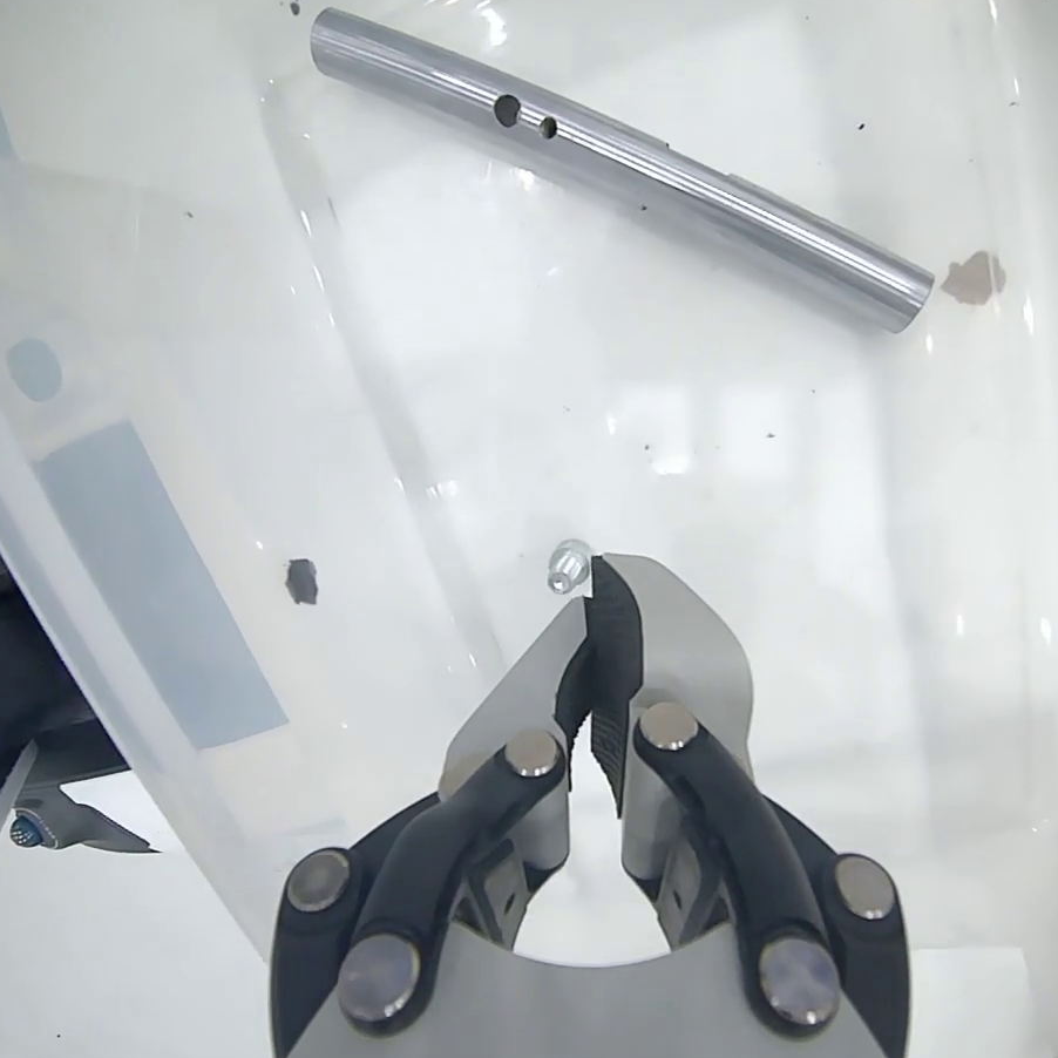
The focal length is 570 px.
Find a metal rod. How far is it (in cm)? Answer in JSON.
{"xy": [619, 173], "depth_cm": 12.7}
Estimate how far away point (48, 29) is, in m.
0.139
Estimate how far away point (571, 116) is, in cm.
12.4
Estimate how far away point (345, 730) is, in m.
0.206
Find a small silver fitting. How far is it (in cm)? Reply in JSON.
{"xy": [569, 563], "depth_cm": 17.2}
